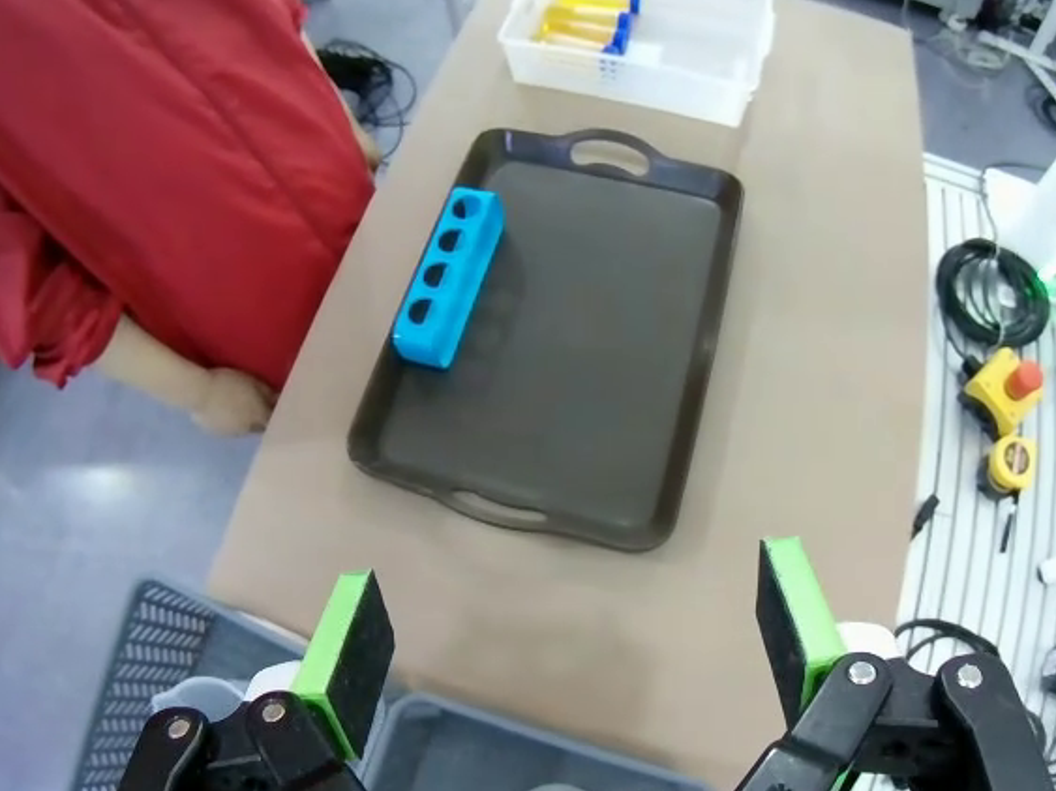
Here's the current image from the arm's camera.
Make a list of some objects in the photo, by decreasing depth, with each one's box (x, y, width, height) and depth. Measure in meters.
coiled black cable: [317, 39, 101, 120], 2.046 m
yellow tube with blue cap: [542, 4, 88, 26], 0.766 m
coiled black cable: [934, 238, 116, 120], 0.727 m
dark brown tray: [349, 129, 394, 422], 0.598 m
coiled black cable: [895, 619, 105, 41], 0.592 m
blue block with holes: [392, 187, 113, 182], 0.580 m

